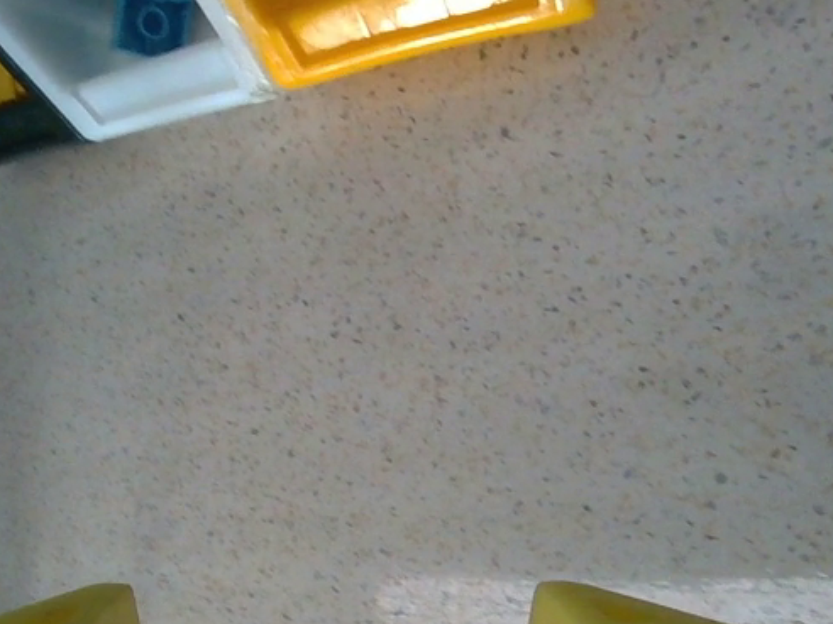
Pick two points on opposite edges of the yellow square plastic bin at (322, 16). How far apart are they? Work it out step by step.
Actual size ≈ 11.7 cm
Edges: (239, 21), (578, 21)
Size in the image = 578 - 239 = 339 px
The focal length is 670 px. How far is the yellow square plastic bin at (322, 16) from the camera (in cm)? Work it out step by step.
Depth = focal length * actual size / size in the image = 670 * 11.7 / 339 = 23.1 cm
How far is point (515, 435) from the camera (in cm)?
26.1
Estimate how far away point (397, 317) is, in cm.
28.3
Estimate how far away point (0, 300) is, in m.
0.449
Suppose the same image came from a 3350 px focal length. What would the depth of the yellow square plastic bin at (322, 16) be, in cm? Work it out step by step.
Depth = focal length * actual size / size in the image = 3350 * 11.7 / 339 = 115.6 cm
